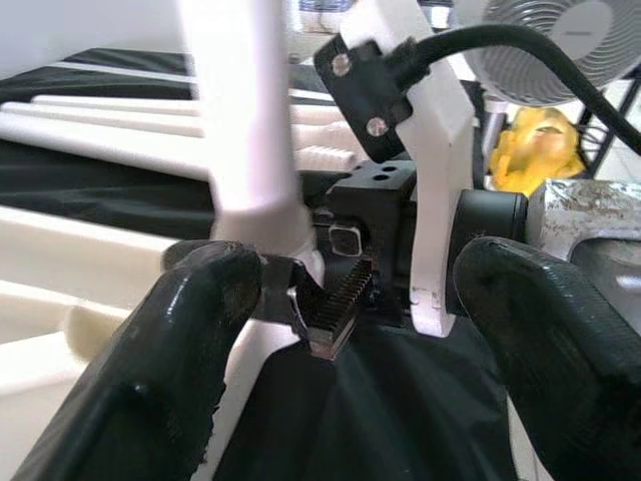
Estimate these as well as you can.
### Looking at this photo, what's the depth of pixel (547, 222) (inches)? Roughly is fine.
I'd say 4 in.

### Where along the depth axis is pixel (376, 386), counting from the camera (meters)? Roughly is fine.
Roughly 0.22 m from the viewpoint.

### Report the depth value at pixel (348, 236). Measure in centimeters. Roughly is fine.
Around 14 cm.

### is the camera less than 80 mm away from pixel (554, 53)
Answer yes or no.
No

